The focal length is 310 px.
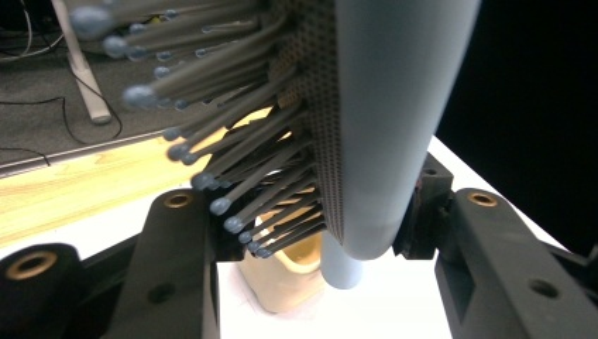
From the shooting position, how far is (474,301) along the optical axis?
0.207 feet

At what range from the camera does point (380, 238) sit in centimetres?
8.3

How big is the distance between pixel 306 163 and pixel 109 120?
1386 mm

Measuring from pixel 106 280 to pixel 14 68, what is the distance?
5.667 feet

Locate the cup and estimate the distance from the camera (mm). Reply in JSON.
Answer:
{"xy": [288, 277], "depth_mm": 213}

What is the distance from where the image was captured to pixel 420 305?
0.32 m

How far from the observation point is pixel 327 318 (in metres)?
0.29

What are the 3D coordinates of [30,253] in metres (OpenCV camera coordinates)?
(-0.054, 0.017, 0.061)

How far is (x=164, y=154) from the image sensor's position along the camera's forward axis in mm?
394

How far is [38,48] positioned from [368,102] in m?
1.82

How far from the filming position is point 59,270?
0.190 feet

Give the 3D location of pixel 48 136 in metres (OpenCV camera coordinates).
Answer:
(-0.911, -0.120, 1.107)

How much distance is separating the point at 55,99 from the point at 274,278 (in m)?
1.43

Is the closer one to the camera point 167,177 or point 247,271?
point 247,271

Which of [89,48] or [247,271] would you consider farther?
[89,48]

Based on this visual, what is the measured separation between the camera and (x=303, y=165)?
0.07m

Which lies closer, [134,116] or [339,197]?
[339,197]

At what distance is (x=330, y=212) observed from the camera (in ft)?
0.27
